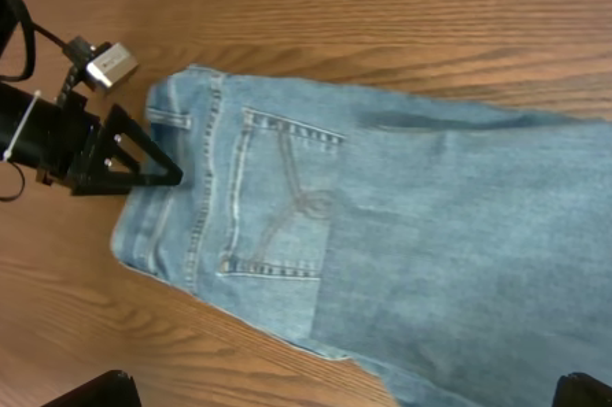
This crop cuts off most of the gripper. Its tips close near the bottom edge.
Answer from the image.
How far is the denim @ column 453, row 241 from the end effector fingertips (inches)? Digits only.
9.2

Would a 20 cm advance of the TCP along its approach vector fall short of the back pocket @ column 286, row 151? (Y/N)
Y

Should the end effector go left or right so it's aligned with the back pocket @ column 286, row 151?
left

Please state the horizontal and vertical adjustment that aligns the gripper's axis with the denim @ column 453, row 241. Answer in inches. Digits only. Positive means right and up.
[2.9, -2.5]

